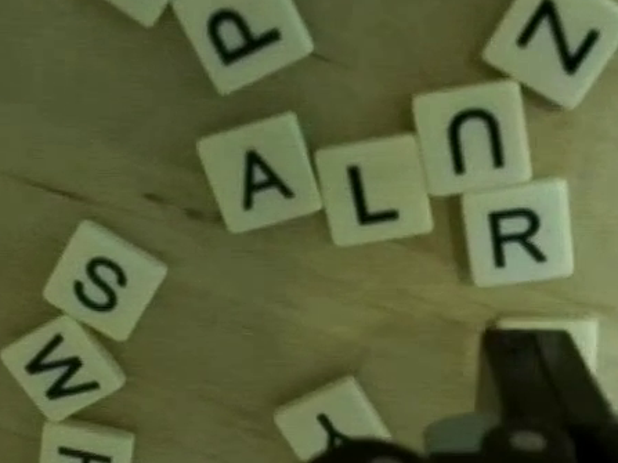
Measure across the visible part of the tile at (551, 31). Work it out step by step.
Physical size ≈ 1.9 cm
Opposite edges: (510, 7), (605, 64)
Size in pixels = √((605 - 510)² + (64 - 7)²) = 111 px
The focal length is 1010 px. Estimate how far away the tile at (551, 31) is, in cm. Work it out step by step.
Distance = focal length × physical size / size in pixels = 1010 × 1.9 / 111 = 17.3 cm
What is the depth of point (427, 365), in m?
0.201
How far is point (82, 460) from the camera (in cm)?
21.2
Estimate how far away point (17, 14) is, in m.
0.179
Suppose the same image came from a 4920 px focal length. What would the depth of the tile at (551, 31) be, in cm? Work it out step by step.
Distance = focal length × physical size / size in pixels = 4920 × 1.9 / 111 = 84.2 cm
